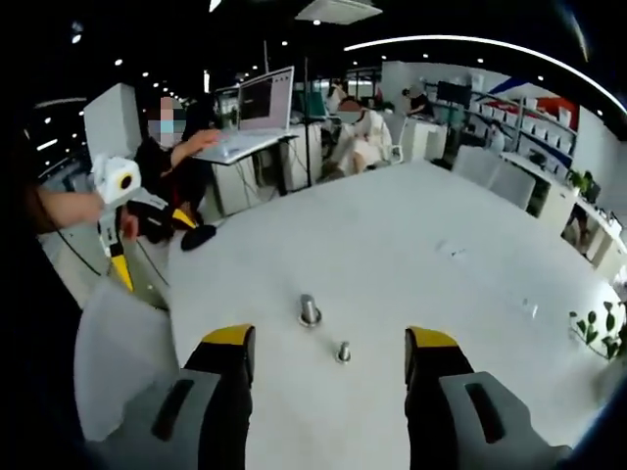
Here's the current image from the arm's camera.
Pixel (398, 261) sits 40.3 cm from the camera.
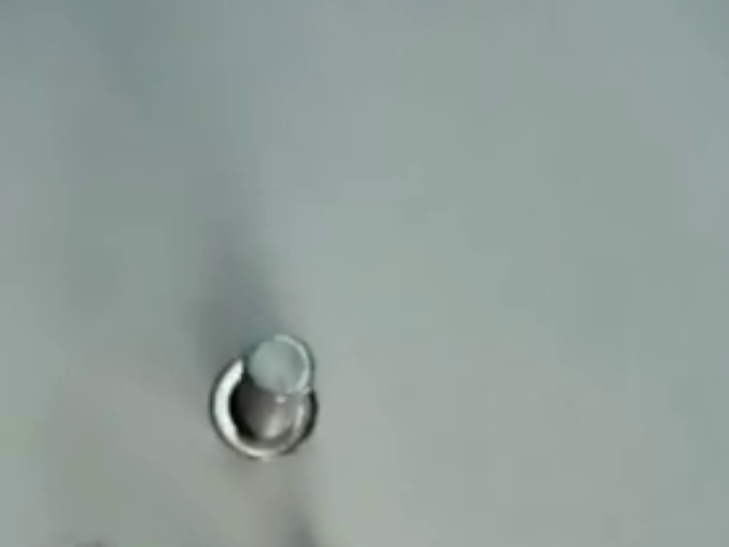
Pixel (24, 374) sits 17.3 cm from the camera.
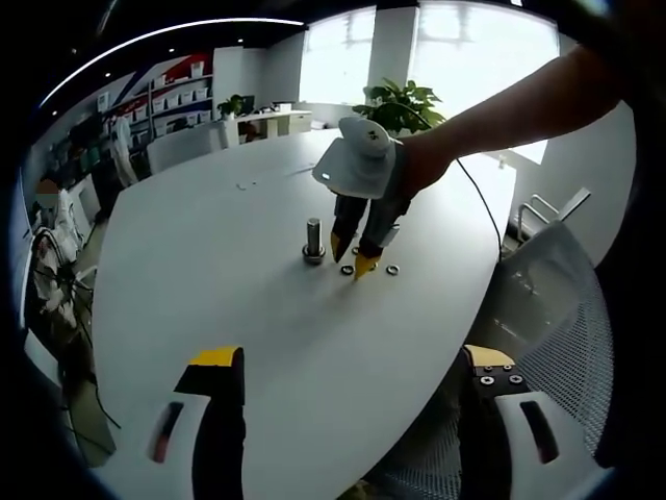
Pixel (267, 72) sits 317.7 cm from the camera.
